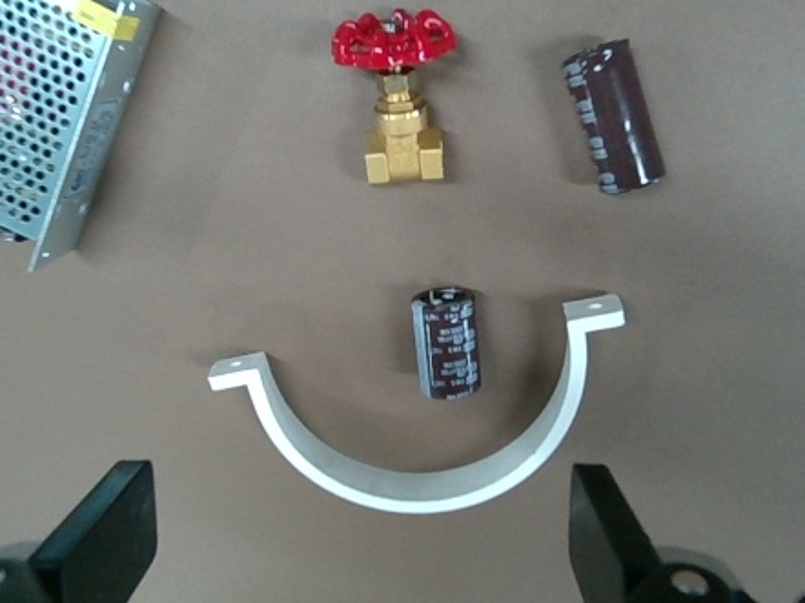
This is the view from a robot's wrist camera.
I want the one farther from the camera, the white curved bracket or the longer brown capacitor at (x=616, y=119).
The white curved bracket.
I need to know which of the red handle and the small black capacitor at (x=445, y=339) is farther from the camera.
The small black capacitor.
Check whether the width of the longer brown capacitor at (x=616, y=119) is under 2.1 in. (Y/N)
Y.
